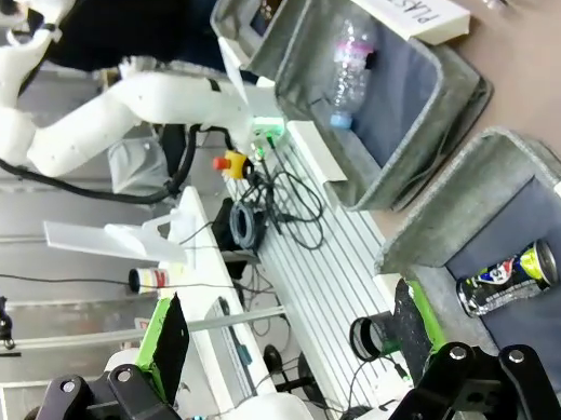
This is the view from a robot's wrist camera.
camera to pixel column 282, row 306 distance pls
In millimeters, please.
1022mm

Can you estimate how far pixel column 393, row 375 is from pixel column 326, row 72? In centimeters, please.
57.7cm

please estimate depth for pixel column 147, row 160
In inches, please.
107.8in

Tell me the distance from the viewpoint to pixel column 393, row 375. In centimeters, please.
70.8cm

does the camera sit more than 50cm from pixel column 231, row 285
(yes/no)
yes

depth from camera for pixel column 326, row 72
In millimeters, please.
619mm

